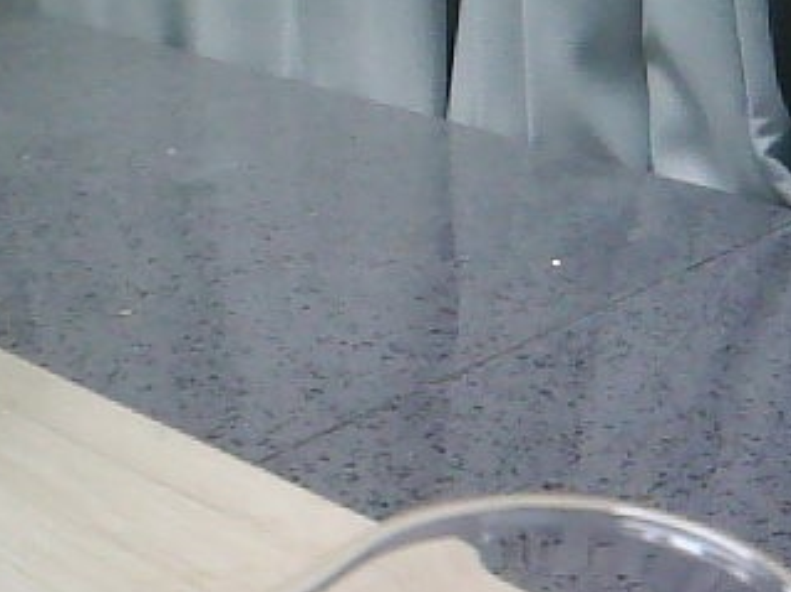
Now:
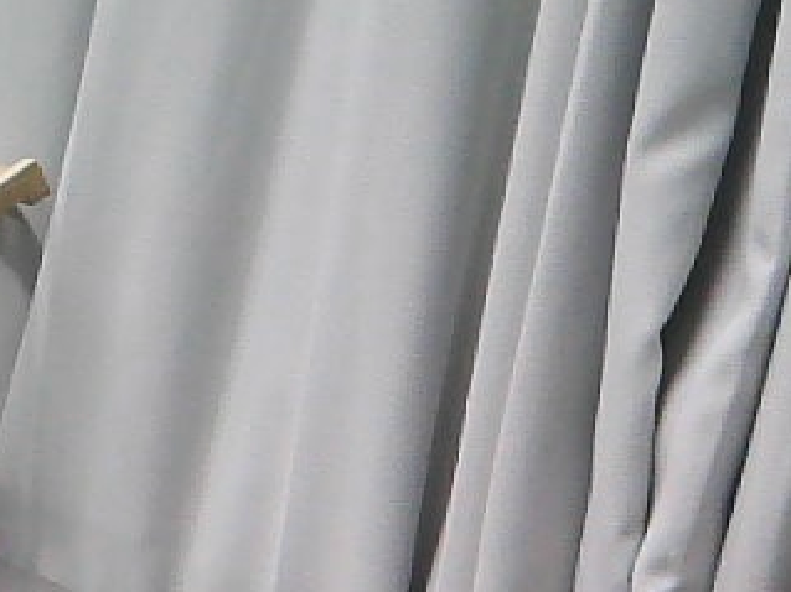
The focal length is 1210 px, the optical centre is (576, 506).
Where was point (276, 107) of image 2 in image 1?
out of view
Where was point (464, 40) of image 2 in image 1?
out of view
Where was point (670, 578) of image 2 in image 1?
out of view
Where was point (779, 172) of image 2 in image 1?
out of view
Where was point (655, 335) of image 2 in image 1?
out of view
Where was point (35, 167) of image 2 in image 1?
out of view
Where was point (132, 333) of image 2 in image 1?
out of view
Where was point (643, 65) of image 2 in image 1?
out of view
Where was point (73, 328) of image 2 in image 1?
out of view
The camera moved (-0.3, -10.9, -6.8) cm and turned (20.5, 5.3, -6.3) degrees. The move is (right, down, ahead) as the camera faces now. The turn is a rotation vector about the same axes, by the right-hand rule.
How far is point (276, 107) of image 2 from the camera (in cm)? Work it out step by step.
Same point in image 1: out of view, so can't triangulate
Depth: about 76.6 cm
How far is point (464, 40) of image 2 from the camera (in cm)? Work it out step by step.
Same point in image 1: out of view, so can't triangulate
Depth: about 66.3 cm
